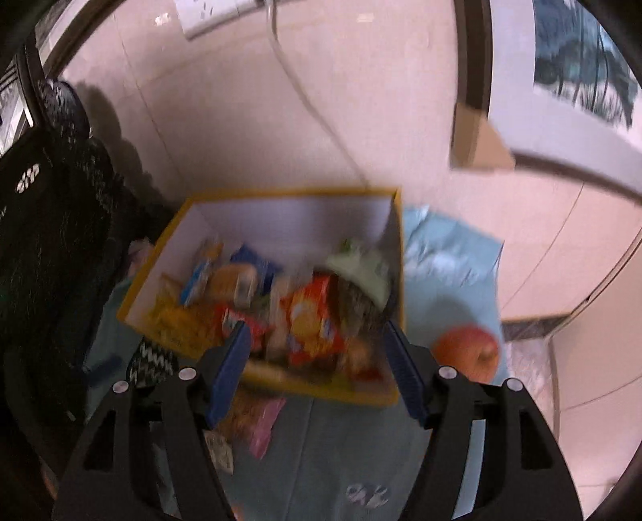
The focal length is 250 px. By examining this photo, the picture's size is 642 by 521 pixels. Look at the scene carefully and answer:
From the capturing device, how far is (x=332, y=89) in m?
0.26

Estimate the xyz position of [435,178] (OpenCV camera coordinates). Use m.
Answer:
(0.187, -0.132, 0.345)

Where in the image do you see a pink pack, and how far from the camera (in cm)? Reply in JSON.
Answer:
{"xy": [263, 425], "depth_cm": 23.0}

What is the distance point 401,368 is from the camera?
0.09 m

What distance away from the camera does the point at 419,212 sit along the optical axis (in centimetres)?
37.1

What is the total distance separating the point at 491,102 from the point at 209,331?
1.467 ft

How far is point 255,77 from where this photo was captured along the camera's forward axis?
255 mm

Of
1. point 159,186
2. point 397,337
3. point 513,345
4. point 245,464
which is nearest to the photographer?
point 397,337

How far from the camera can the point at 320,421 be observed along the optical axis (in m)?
0.24

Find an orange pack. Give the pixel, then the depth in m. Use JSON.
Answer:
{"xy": [309, 317], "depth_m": 0.248}

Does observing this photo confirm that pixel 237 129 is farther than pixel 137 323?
Yes

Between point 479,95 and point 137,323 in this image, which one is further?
point 137,323

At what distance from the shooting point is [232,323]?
267mm

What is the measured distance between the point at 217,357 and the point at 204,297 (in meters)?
0.24

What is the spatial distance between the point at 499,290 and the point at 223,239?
70.5 cm

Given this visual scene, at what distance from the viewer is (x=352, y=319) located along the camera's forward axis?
25.8 cm

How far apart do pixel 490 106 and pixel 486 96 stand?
0.02 metres

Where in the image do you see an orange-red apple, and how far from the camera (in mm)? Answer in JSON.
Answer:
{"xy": [468, 351], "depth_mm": 192}

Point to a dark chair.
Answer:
(52, 225)

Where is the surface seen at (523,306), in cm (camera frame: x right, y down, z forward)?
(69.2, 15.1, 60.7)

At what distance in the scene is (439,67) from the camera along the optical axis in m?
0.21
